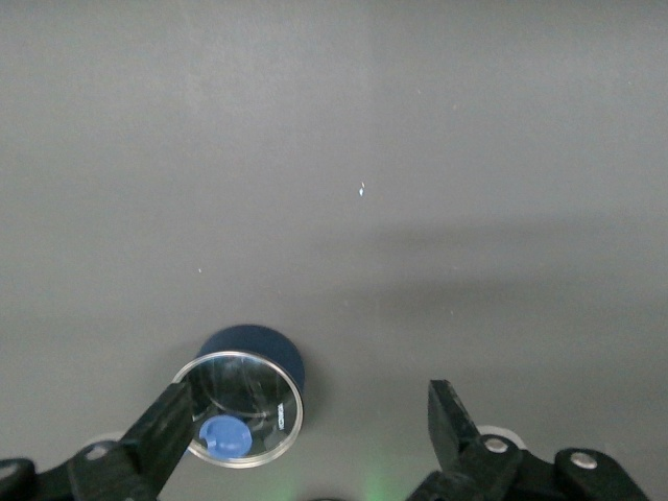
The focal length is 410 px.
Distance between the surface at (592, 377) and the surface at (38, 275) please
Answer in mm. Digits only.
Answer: 800
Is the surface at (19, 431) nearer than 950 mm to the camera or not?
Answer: Yes.
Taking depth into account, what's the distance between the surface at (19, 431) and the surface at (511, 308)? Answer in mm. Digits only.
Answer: 760
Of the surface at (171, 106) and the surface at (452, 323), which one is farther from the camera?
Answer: surface at (452, 323)
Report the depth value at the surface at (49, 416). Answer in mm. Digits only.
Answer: 612
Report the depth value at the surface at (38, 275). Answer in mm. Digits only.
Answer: 547
